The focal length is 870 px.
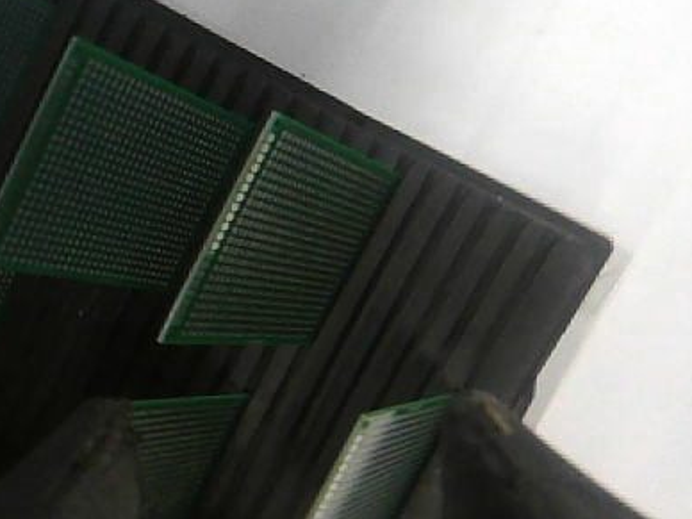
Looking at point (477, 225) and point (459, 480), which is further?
point (477, 225)

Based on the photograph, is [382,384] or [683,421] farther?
[683,421]

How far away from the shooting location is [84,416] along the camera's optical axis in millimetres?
110

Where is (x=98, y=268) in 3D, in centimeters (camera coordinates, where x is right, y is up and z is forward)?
(-7.0, -0.3, 24.5)

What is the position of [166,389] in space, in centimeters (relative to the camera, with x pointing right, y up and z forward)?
(-5.7, -4.1, 27.4)

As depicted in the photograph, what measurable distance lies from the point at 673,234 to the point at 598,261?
0.152 ft

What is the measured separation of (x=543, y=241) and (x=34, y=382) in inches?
6.55

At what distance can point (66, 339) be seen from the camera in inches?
10.96

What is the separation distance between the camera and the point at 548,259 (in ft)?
0.849

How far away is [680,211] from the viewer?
0.291m

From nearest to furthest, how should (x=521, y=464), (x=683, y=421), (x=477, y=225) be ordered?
(x=521, y=464) < (x=477, y=225) < (x=683, y=421)

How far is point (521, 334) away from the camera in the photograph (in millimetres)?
260

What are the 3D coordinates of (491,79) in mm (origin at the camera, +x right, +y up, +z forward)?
(48, 60, 298)

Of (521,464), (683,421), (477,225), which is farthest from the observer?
(683,421)

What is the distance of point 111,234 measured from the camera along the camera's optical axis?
0.242 meters

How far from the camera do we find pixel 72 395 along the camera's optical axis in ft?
0.916

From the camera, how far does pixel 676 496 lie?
11.37 inches

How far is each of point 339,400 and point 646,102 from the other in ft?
0.455

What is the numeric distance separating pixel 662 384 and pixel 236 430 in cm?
13.7

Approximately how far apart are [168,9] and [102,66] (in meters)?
0.086

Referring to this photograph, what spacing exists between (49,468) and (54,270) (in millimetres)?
144

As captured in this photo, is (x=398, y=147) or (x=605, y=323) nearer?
(x=398, y=147)

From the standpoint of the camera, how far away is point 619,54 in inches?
11.59
